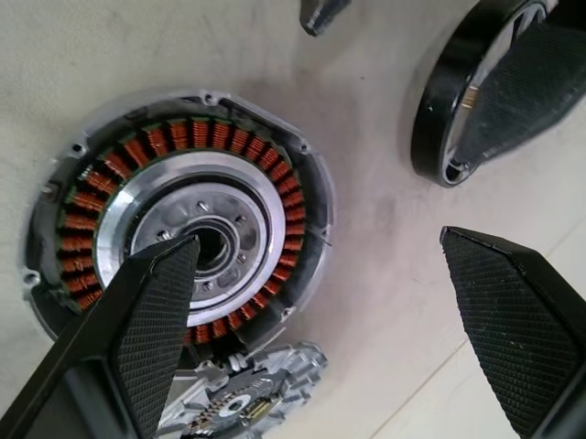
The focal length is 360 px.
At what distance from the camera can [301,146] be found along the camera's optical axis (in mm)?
135

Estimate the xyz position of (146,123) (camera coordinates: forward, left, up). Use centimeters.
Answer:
(10.4, 4.1, 2.8)

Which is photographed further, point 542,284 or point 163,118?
point 163,118

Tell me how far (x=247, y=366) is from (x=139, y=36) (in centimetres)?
12.1

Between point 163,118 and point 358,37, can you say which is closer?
point 163,118

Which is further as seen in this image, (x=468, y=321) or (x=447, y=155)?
(x=447, y=155)

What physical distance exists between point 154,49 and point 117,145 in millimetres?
33

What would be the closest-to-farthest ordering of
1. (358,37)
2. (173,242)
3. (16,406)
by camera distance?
(16,406)
(173,242)
(358,37)

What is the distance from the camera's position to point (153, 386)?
0.069 metres

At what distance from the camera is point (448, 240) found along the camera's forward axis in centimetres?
10.1

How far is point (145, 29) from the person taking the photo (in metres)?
0.106

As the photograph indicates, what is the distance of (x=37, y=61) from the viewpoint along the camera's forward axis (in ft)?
0.307

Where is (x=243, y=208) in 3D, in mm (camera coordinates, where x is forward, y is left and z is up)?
(125, 16, 3)

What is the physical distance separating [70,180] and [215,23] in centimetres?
6.7

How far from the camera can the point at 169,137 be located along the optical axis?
0.348 ft

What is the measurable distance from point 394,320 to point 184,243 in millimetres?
186

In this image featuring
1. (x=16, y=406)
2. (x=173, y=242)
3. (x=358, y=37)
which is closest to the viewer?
(x=16, y=406)

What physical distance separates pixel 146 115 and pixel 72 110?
0.065 feet

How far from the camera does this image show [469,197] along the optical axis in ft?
0.770

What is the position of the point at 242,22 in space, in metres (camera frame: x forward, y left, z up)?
(0.121, 0.016, 0.067)

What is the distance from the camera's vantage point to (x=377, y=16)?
0.493ft

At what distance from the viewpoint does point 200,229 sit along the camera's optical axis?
119 millimetres

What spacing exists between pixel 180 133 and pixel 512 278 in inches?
3.65
